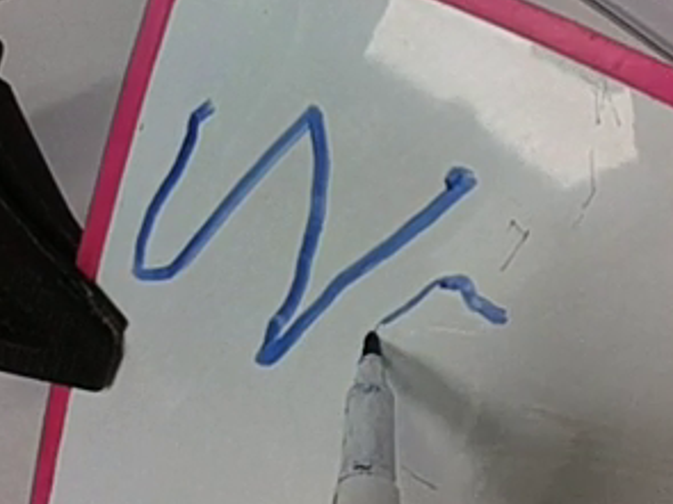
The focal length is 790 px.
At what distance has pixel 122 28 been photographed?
0.499 metres

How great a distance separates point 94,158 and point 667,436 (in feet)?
1.210

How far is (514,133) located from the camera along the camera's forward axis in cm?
12.5

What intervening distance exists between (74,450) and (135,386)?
32 millimetres

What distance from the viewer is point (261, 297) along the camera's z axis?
6.01 inches

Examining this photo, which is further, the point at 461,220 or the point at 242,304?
the point at 242,304

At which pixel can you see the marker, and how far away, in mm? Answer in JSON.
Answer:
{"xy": [370, 448], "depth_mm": 118}

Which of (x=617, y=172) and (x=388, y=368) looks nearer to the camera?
(x=617, y=172)

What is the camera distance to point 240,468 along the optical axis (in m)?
0.165

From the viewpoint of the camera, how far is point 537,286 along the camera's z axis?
0.425 feet

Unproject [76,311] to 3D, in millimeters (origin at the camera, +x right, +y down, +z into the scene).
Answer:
(-57, 13, 165)

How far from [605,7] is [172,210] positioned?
0.512m

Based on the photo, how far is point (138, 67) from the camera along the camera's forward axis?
0.498ft

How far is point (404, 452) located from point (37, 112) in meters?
0.377

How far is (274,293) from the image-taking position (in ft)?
0.495

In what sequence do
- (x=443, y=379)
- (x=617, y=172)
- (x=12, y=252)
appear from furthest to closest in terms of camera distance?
(x=12, y=252)
(x=443, y=379)
(x=617, y=172)

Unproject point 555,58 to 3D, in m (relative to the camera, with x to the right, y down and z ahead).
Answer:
(0.035, -0.031, 0.120)

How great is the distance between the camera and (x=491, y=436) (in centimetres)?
13.9
